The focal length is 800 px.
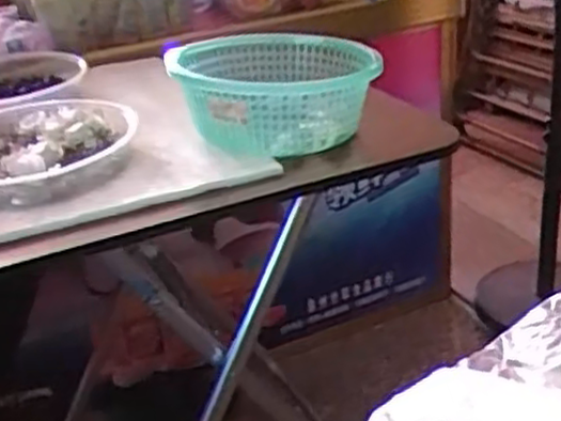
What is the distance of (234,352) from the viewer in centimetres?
97.1

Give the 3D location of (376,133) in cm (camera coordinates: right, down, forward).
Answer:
(10.9, -8.8, 90.3)

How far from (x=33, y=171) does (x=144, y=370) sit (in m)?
0.788

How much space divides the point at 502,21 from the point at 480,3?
10.4cm

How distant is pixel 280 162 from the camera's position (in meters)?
0.855

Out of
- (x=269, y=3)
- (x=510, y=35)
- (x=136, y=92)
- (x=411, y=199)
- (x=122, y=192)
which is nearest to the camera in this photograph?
(x=122, y=192)

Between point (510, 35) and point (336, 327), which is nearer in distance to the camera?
point (336, 327)

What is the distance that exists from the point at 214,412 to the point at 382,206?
69.6 centimetres

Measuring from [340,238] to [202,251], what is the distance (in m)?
0.306

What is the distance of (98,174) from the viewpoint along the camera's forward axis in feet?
2.785

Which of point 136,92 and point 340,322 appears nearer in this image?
point 136,92

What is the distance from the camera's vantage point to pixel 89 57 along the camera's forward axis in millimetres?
1365

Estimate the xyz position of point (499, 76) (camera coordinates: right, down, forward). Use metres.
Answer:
(0.651, -0.398, 2.345)

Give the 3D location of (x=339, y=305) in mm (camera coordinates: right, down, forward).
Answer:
(124, 199, 1677)

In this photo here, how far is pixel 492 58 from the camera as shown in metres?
2.286

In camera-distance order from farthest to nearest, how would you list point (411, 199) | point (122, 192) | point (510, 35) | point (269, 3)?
point (510, 35), point (411, 199), point (269, 3), point (122, 192)

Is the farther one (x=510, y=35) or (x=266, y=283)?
(x=510, y=35)

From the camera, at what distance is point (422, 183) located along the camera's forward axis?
5.281 feet

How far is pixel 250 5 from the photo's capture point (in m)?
1.411

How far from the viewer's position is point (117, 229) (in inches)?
30.34

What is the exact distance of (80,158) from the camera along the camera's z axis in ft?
2.762

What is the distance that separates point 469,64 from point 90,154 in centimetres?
170.6

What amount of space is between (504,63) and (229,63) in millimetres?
1483
